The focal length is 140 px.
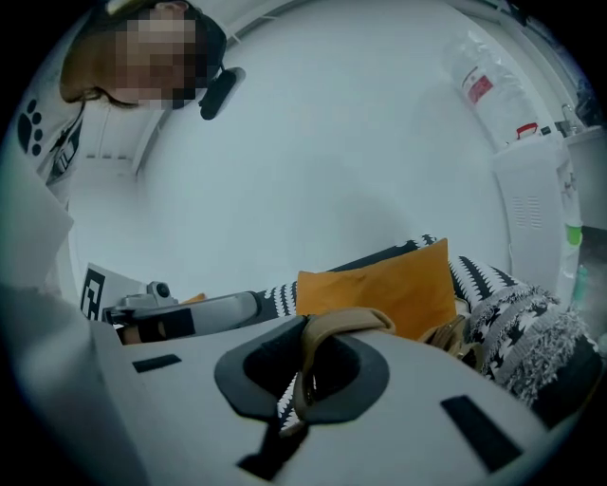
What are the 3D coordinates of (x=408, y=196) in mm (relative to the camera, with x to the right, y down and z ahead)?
(413, -200, 488)

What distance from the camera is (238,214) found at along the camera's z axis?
2.494 feet

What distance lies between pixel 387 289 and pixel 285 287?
52.2 centimetres

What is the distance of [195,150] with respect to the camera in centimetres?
76.9

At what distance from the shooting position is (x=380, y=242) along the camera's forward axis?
56.9cm

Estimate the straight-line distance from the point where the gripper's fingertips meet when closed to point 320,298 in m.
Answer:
0.365

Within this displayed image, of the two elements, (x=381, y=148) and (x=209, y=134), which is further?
(x=209, y=134)

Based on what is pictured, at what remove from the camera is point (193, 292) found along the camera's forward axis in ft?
3.564

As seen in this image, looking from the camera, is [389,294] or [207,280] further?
[207,280]

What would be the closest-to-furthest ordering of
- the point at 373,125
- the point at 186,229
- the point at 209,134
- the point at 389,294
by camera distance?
the point at 389,294 < the point at 373,125 < the point at 209,134 < the point at 186,229

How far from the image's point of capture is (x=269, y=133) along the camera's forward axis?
0.598 meters

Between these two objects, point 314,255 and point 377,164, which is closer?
point 377,164

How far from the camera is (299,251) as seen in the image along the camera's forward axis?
2.296 ft

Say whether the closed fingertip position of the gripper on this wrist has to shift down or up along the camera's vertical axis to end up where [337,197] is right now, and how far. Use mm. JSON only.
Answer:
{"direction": "up", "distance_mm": 256}

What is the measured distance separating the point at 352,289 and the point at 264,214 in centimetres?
55.4

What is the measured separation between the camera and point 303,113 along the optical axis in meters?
0.527

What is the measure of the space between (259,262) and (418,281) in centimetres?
73.6

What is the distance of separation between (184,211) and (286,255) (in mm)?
950

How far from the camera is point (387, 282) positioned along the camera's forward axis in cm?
32.1

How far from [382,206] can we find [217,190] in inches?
35.69

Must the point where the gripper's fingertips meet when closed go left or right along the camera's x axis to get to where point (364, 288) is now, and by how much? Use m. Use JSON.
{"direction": "right", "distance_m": 0.162}

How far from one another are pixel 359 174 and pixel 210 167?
891 mm

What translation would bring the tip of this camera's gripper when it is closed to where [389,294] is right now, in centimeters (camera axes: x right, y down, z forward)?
(20.8, 6.4, 19.9)

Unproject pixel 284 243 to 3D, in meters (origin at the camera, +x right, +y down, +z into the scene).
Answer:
(-0.108, -0.012, 0.715)

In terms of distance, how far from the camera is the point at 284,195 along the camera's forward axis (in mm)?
654

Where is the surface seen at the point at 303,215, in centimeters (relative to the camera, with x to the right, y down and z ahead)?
(-1.1, -13.7, 65.0)

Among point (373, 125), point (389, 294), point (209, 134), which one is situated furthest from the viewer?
point (209, 134)
